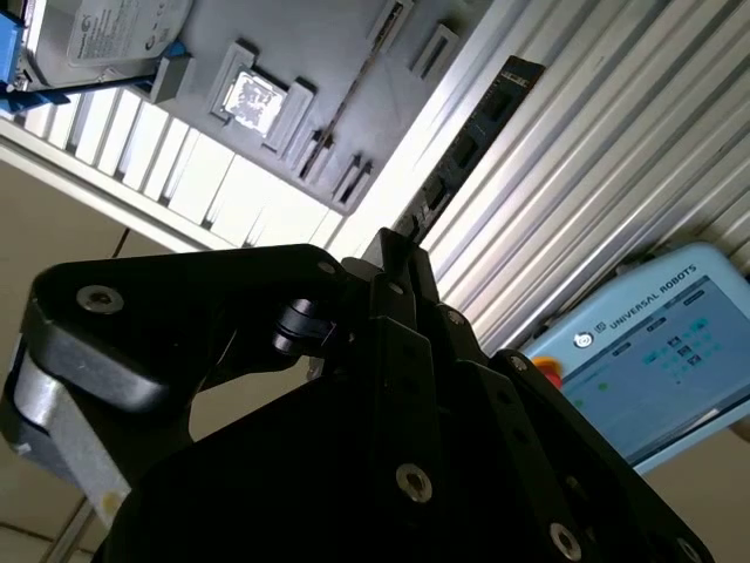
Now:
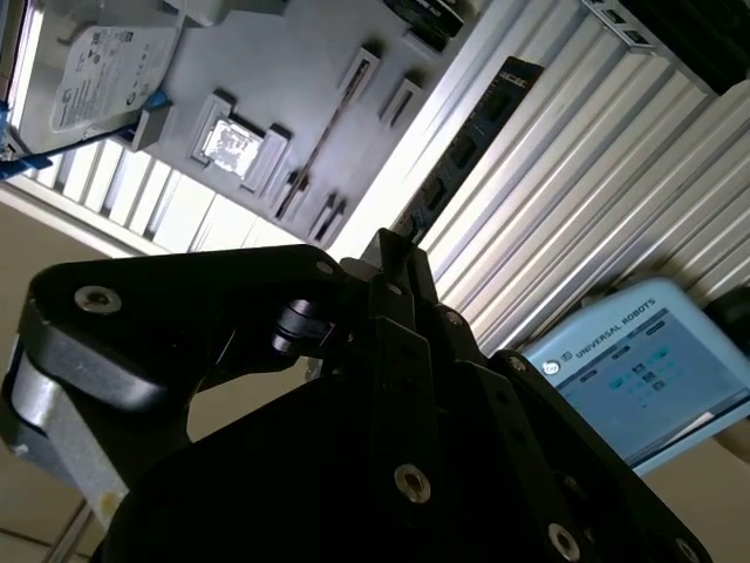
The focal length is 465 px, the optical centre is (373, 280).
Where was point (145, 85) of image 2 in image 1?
[165, 29]
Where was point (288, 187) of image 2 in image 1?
[312, 146]
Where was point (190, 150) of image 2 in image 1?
[210, 106]
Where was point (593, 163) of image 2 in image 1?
[632, 121]
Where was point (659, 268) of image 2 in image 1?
[699, 233]
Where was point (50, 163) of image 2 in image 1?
[67, 102]
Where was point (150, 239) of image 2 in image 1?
[165, 205]
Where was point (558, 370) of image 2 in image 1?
[591, 342]
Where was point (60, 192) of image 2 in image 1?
[72, 154]
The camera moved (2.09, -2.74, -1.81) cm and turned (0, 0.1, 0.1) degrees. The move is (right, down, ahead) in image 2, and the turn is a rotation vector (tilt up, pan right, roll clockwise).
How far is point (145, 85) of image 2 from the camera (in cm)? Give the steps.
In image 1: (165, 29)
Lens distortion: small
With the camera's turn undone = (165, 29) rotated by (0, -0.1, -0.1) degrees = (164, 29)
Disparity in y = 29 - 85 = -56 px
Pixels from centre = 29 - 280 = -251 px
Depth = (focal length * move down - pixels from centre * move ahead) / disparity = (465 * (-2.74) - (-251) * (-1.81)) / (-56) = (-1274.1 - 454.31) / (-56) = -1728.41 / (-56) = 30.9 cm
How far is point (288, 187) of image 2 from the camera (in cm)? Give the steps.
In image 1: (312, 146)
Lens distortion: small
With the camera's turn undone = (312, 146) rotated by (0, -0.1, -0.1) degrees = (311, 146)
Disparity in y = 146 - 187 = -41 px
Pixels from centre = 146 - 280 = -134 px
Depth = (focal length * move down - pixels from centre * move ahead) / disparity = (465 * (-2.74) - (-134) * (-1.81)) / (-41) = (-1274.1 - 242.54) / (-41) = -1516.64 / (-41) = 37.0 cm
